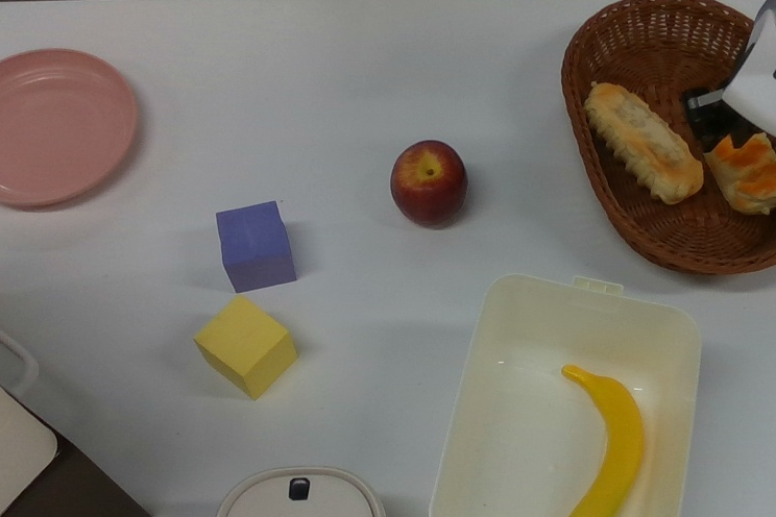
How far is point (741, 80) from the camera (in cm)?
66.7
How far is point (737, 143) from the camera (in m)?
0.876
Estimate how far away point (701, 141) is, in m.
0.862
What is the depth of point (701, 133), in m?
0.825
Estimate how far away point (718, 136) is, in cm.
83.6
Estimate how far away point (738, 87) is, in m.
0.668
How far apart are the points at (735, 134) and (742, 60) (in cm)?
14.7
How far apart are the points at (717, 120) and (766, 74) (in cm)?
17.2
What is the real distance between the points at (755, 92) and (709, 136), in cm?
17.4
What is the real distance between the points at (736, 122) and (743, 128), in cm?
6.9
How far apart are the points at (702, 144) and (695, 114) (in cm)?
9.4
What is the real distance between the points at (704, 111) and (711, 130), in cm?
4.7
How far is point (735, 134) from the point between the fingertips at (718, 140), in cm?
1.7
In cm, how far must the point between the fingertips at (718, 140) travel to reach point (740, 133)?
2.3
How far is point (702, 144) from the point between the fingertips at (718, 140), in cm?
2.6
